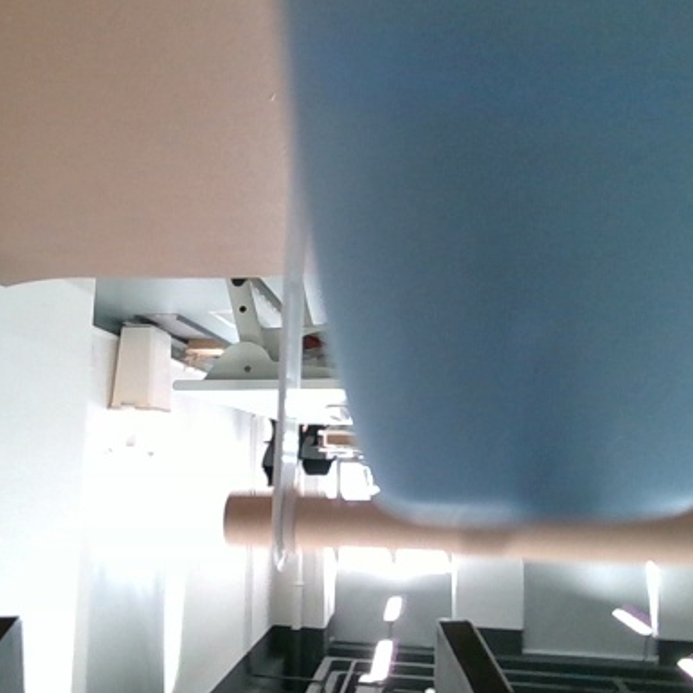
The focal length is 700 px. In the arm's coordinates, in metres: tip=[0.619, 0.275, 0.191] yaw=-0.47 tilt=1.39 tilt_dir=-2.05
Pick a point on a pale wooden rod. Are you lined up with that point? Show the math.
Pale wooden rod: at (290, 519)
Where the gripper would land if it went straight down: (235, 530)
Gap right in the image ≈ 0.012 m
Gap up in the image ≈ 0.006 m
Image right, in the arm's axes = (cos(yaw), sin(yaw)) = (cos(-0.47), sin(-0.47)) = (0.892, -0.453)
Image up, in the arm's axes = (-sin(yaw), cos(yaw)) = (0.453, 0.892)
Move = gap right × image right + gap up × image up = 0.012 × (0.892, -0.453) + 0.006 × (0.453, 0.892) = (0.013, 0.000) m
Goal = tip + move = (0.619, 0.275) + (0.013, 0.000) = (0.632, 0.275) m
Distance to move = √(0.013² + 0.000²) = 0.013 m
Lined up (within 0.02 m)? 0.013 < 0.02, so yes
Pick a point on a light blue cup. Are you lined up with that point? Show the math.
Light blue cup: at (524, 216)
Where the gripper would land if it went straight down: (235, 530)
Gap right in the image ≈ 0.059 m
Gap up in the image ≈ 0.029 m
Image right, in the arm's axes = (cos(yaw), sin(yaw)) = (cos(-0.47), sin(-0.47)) = (0.892, -0.453)
Image up, in the arm's axes = (-sin(yaw), cos(yaw)) = (0.453, 0.892)
Move = gap right × image right + gap up × image up = 0.059 × (0.892, -0.453) + 0.029 × (0.453, 0.892) = (0.066, -0.001) m
Goal = tip + move = (0.619, 0.275) + (0.066, -0.001) = (0.685, 0.274) m
Distance to move = √(0.066² + (-0.001)²) = 0.066 m
Lined up (within 0.02 m)? 0.066 ≥ 0.02, so no
